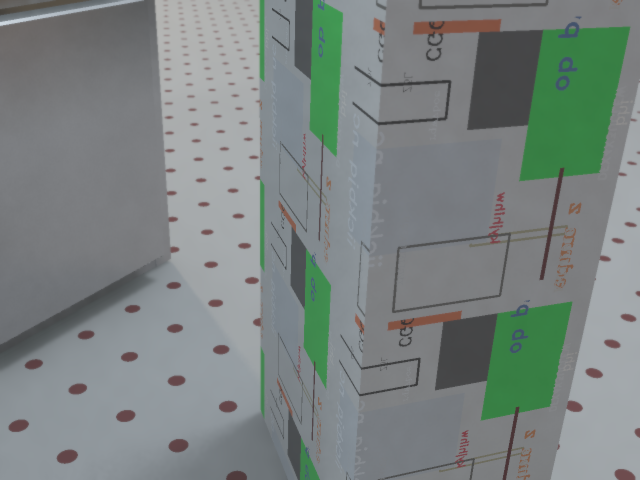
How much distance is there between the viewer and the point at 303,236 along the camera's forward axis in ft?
0.692

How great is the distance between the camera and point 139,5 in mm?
321

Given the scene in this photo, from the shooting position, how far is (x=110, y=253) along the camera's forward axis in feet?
1.136

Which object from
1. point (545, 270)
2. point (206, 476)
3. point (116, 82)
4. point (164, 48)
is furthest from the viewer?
point (164, 48)

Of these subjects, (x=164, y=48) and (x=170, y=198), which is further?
(x=164, y=48)

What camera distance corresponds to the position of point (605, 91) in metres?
0.164

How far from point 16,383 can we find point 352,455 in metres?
0.175

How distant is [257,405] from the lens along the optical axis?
301 mm

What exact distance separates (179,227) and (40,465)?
193 millimetres

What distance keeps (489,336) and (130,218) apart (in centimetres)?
21.2

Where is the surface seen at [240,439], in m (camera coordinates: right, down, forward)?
(-0.029, 0.074, 0.283)

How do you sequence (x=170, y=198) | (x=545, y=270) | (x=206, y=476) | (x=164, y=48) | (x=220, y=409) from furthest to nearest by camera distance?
(x=164, y=48) > (x=170, y=198) > (x=220, y=409) > (x=206, y=476) > (x=545, y=270)

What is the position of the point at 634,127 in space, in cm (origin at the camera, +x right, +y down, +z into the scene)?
(26.1, -9.3, 63.6)

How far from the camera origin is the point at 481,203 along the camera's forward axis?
0.167m

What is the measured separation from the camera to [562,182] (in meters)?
0.171

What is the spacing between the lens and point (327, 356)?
7.95 inches

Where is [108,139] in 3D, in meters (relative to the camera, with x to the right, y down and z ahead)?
(-0.090, -0.043, 0.327)

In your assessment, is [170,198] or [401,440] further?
[170,198]

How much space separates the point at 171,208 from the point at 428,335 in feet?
1.015

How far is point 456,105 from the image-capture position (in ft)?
0.506

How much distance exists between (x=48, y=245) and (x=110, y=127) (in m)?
0.056
